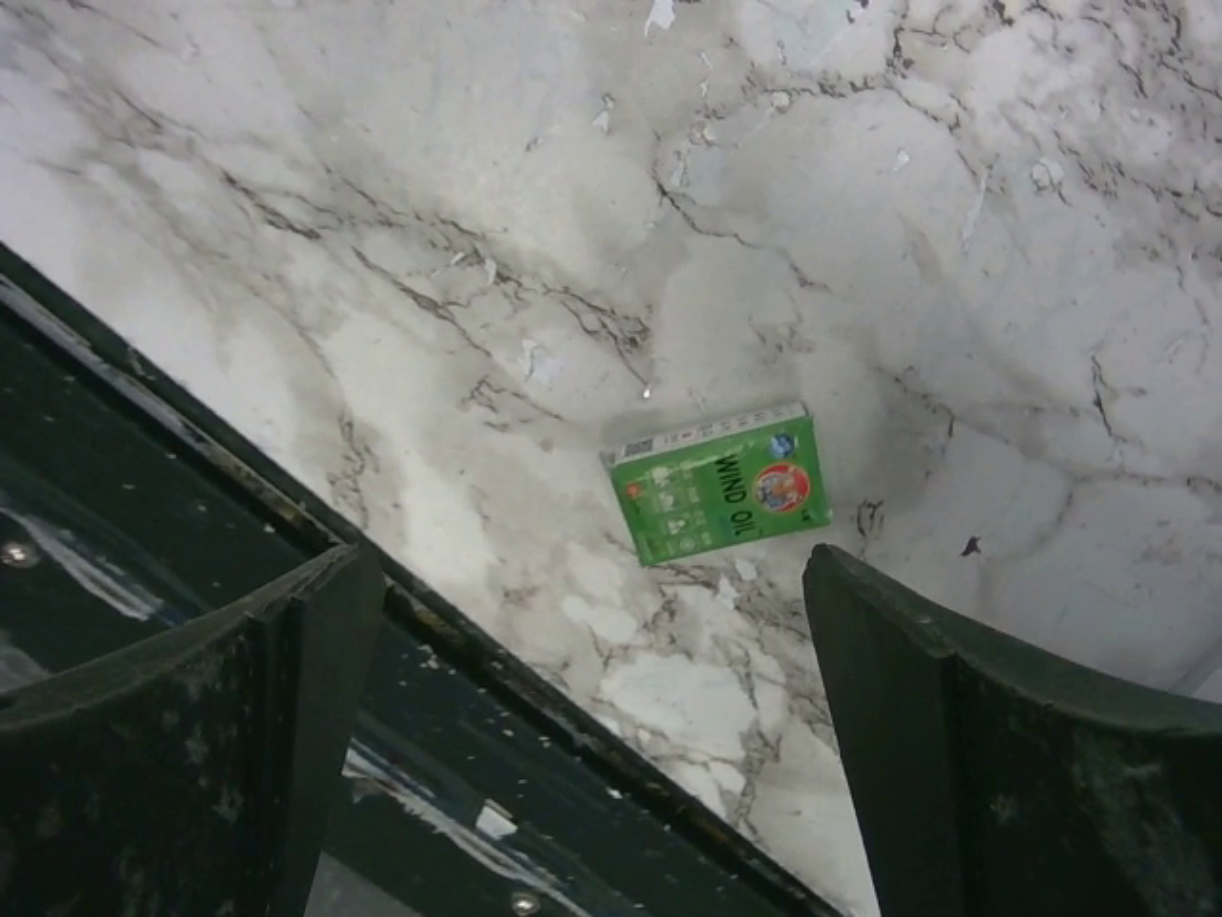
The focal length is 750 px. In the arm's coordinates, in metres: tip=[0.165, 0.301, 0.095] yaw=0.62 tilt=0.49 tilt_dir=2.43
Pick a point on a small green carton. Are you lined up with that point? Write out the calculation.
Small green carton: pixel (701, 488)
Spot straight below the gripper: (628, 438)
Offset right in the picture: about 0.021 m
Offset up in the picture: about -0.010 m
Picture right, in the arm's axes = (cos(yaw), sin(yaw)) = (cos(0.62), sin(0.62)) = (0.814, 0.581)
Picture up, in the arm's axes = (-sin(yaw), cos(yaw)) = (-0.581, 0.814)
Move = offset right * picture right + offset up * picture up = 0.021 * (0.814, 0.581) + (-0.010) * (-0.581, 0.814) = (0.023, 0.004) m
Goal = tip + move = (0.165, 0.301) + (0.023, 0.004) = (0.188, 0.305) m
Distance to move = sqrt(0.023^2 + 0.004^2) = 0.023 m
Lined up (within 0.02 m)? 0.023 >= 0.02, so no
